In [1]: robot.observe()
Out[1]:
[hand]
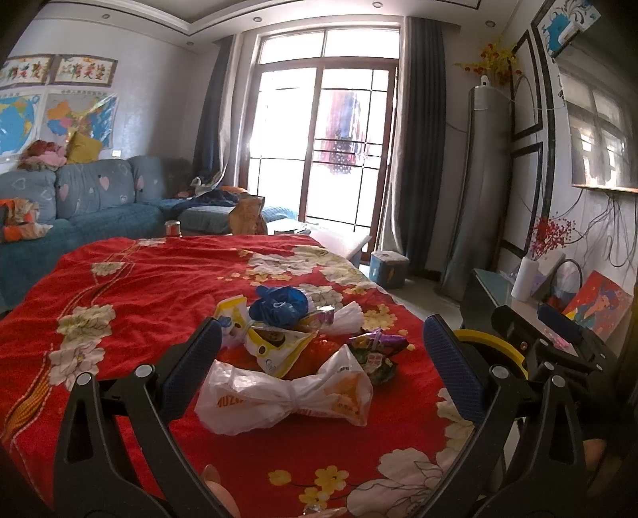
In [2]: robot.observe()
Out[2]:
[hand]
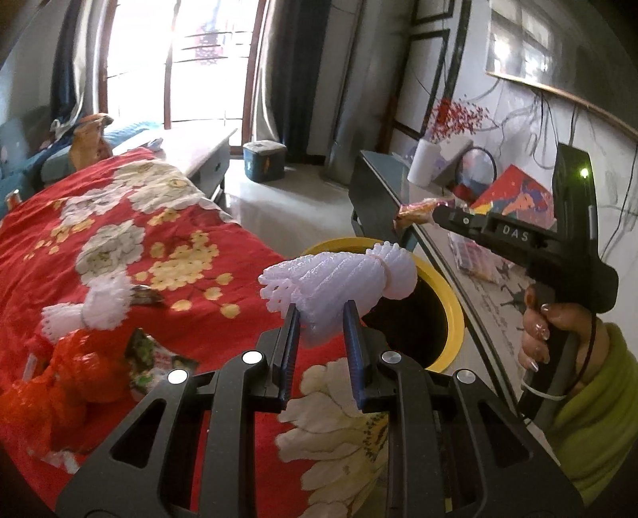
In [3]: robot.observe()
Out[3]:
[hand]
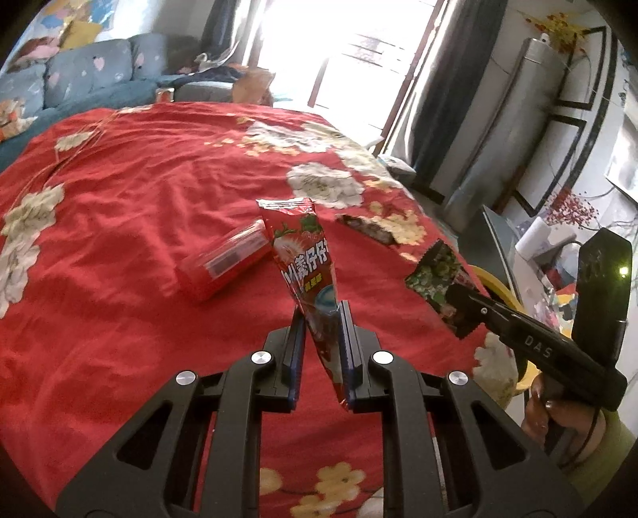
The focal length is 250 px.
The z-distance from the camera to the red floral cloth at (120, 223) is 16.9 centimeters.
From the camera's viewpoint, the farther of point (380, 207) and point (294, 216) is point (380, 207).
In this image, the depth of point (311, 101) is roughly 212.1 centimeters.
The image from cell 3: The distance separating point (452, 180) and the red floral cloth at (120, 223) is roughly 225.5 centimeters.
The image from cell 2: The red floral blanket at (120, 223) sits 26.0 centimeters from the camera.
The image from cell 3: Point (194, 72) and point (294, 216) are 271.1 centimeters apart.
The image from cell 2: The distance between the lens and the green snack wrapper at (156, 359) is 14.6 centimeters.
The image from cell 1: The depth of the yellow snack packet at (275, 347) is 24.2 centimeters.
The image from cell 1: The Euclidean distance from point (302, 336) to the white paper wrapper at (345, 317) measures 6.7 centimeters.
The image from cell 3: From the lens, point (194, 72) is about 171.3 centimeters away.
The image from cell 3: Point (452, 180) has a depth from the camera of 186.2 centimeters.
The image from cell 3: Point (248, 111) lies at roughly 53.4 centimeters from the camera.
